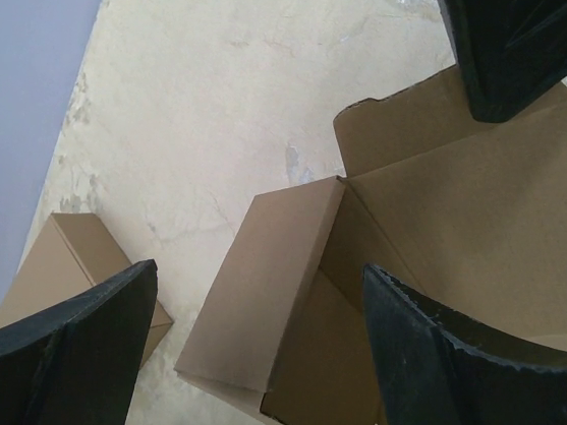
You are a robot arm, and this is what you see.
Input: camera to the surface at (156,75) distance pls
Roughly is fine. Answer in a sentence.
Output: It's about 462 millimetres away.
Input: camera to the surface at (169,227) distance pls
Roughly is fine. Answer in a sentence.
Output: It's about 435 millimetres away.
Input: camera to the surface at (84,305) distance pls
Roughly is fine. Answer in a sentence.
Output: It's about 98 millimetres away.
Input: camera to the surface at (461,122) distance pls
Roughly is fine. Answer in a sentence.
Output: It's about 140 millimetres away.
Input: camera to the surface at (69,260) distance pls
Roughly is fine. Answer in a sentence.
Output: It's about 420 millimetres away.
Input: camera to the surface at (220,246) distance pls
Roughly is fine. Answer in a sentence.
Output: It's about 400 millimetres away.
